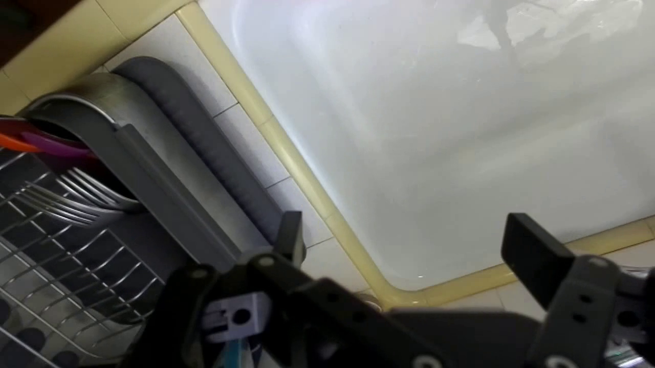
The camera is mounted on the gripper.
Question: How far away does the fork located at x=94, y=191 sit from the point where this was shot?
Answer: 29.1 cm

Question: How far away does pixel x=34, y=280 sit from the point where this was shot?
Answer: 54.0 cm

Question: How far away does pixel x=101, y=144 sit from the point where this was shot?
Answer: 29.8 cm

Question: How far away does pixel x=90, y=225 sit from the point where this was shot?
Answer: 30.3 cm

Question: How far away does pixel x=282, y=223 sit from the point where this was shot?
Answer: 14.4 cm

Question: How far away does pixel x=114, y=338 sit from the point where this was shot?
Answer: 58.8 cm

